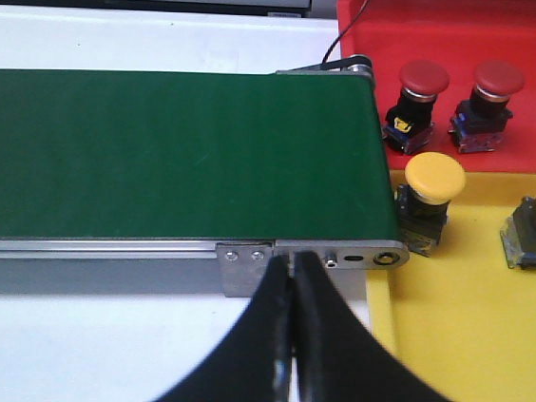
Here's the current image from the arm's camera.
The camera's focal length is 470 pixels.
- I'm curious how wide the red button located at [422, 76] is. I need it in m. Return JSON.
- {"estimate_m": 0.037}
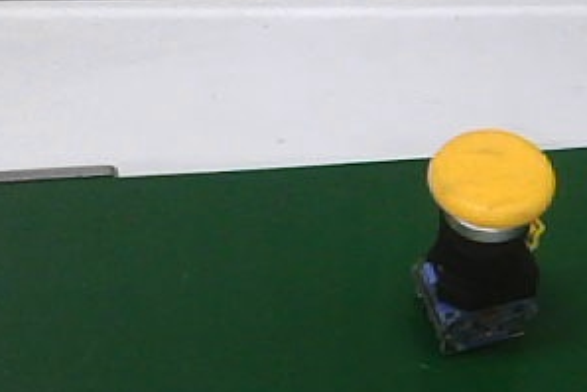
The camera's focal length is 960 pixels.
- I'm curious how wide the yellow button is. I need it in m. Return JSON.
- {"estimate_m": 0.037}
